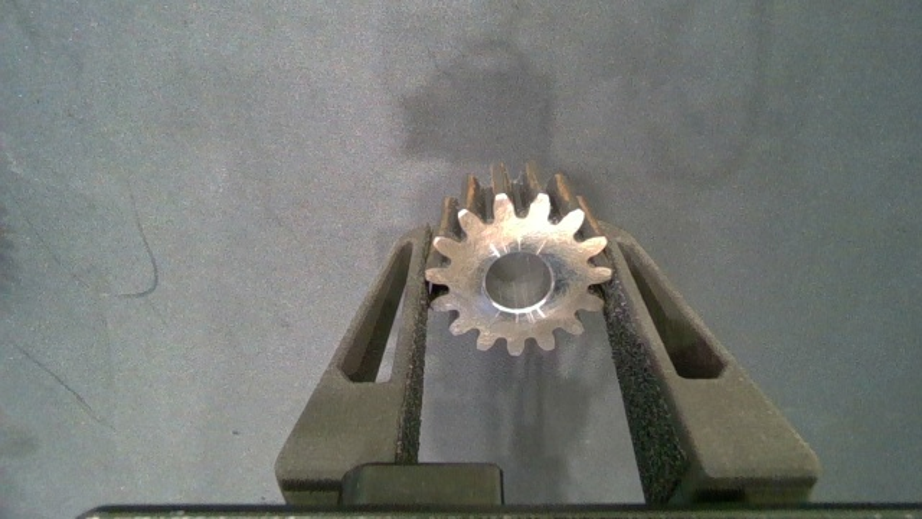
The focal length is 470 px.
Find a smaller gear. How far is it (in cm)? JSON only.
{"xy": [517, 277], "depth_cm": 10.7}
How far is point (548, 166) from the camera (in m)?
0.193
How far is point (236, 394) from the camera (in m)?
0.229
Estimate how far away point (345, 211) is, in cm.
19.9
